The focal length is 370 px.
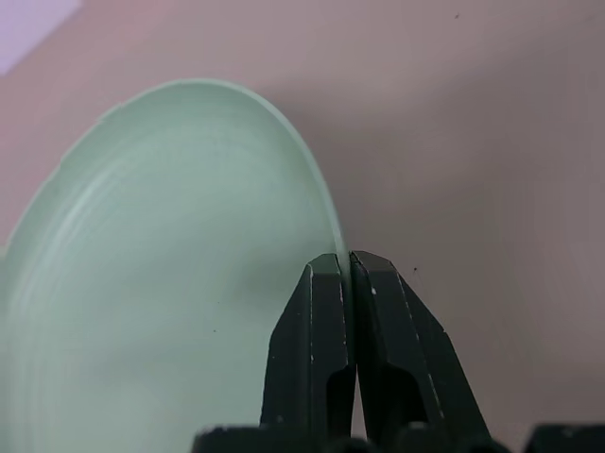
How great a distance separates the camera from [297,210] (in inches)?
4.85

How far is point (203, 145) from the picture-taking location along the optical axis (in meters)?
0.156

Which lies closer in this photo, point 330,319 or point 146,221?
point 330,319

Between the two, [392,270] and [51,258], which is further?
[51,258]

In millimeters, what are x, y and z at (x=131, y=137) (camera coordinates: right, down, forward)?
(-83, -45, 184)

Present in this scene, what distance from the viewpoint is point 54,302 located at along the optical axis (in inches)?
7.46

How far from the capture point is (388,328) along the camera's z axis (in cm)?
6.8

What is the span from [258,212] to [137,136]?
3.53 inches

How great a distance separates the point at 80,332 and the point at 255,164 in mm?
123

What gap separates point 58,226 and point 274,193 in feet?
0.457

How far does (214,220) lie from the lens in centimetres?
14.7

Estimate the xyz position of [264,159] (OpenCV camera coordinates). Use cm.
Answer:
(-1.2, -2.5, 13.6)

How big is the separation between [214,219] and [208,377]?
0.059 m

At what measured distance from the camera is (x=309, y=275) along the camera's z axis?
0.081 m

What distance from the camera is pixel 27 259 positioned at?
19.9 centimetres

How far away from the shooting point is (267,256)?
127 millimetres

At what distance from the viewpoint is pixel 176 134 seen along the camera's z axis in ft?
0.544

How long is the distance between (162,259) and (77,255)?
0.206ft

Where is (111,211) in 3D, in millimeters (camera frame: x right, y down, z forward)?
(-93, -7, 185)

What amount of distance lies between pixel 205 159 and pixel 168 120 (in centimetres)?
3.2

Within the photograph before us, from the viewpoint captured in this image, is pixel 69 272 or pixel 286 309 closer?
pixel 286 309
